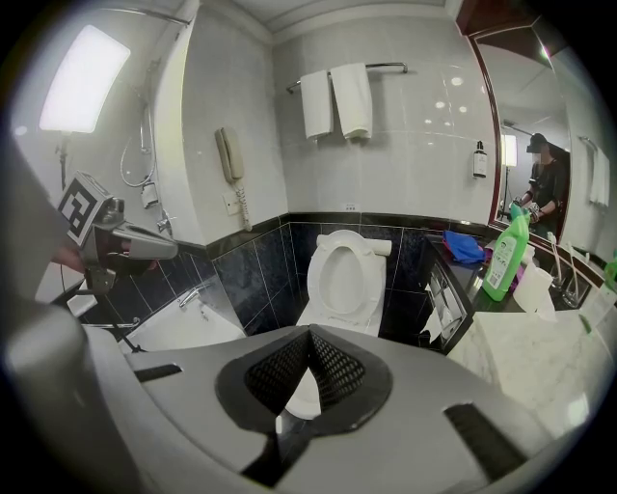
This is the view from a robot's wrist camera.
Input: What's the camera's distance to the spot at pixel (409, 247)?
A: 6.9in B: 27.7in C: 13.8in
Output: B
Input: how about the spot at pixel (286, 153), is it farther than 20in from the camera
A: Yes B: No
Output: A
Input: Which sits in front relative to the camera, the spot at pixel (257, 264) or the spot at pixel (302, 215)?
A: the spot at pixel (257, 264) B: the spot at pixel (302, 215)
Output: A
